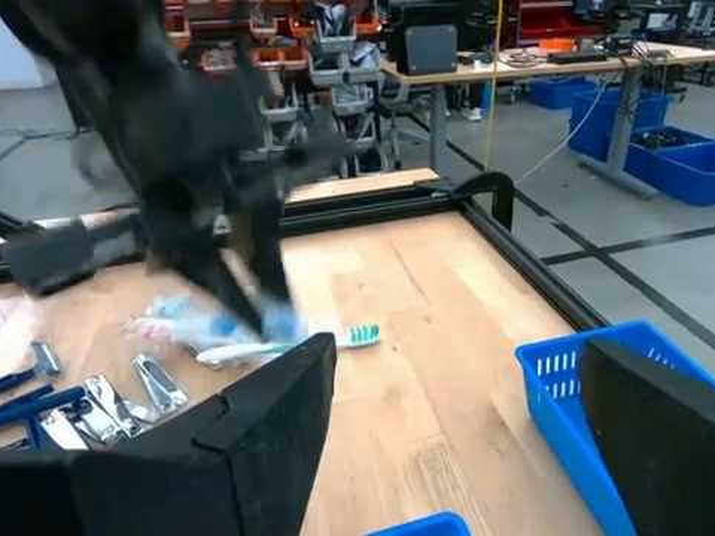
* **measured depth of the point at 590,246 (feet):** 7
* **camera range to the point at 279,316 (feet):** 1
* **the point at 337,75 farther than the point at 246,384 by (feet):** 7
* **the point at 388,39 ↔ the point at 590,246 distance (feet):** 4
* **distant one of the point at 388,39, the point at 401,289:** point at 388,39
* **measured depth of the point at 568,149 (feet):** 11
